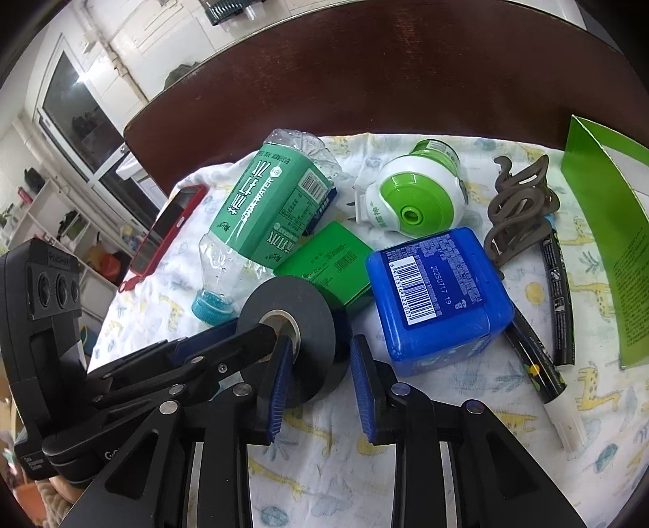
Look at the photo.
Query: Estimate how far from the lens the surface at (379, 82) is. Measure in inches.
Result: 6.8 in.
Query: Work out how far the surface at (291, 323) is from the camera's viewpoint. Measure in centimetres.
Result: 12.9 cm.
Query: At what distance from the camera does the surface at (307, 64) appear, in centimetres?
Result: 17.0 cm.
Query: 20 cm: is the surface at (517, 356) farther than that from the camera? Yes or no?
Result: No.
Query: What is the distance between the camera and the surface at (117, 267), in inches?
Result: 64.3 in.
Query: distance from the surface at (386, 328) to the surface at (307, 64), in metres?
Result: 0.235 m.
